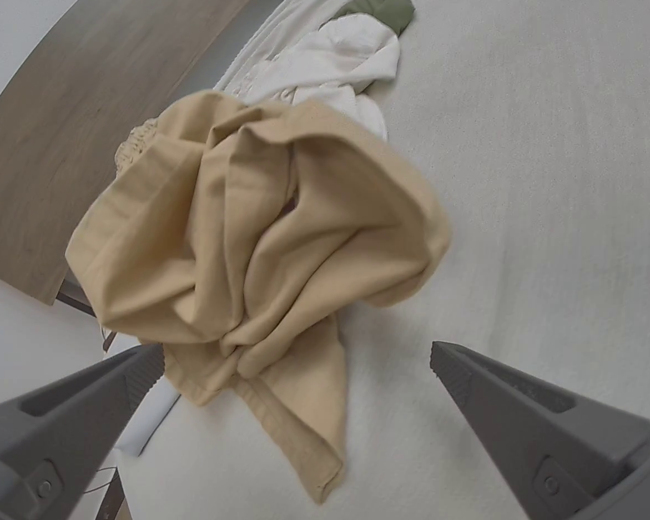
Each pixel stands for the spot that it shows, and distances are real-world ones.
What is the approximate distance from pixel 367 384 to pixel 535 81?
0.617 feet

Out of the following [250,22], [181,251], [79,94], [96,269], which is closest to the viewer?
[96,269]

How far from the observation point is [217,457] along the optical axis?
176mm

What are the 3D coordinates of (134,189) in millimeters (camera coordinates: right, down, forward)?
(-88, -30, 113)

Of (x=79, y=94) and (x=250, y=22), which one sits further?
(x=250, y=22)

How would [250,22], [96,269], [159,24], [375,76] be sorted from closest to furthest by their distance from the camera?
[96,269] < [375,76] < [159,24] < [250,22]

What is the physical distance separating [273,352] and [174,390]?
0.500ft

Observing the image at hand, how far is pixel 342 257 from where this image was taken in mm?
115

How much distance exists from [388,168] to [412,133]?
11.3cm

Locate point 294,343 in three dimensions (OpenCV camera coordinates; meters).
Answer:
(-0.016, 0.044, 0.153)

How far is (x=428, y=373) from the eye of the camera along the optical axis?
124 millimetres

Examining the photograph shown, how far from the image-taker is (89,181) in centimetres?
56.0

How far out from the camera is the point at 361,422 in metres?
0.134

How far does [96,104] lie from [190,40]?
322 mm

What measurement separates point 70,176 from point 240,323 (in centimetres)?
72.7

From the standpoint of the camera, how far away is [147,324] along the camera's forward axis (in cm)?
13.1

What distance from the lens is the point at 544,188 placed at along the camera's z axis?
0.370 ft

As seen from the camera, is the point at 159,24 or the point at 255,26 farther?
the point at 255,26

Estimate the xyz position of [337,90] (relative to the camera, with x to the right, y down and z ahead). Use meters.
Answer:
(0.011, -0.127, 0.193)

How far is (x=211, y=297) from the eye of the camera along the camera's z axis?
135 millimetres

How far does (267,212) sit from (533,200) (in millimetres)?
120

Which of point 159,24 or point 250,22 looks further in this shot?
point 250,22

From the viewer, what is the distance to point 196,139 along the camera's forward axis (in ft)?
0.686
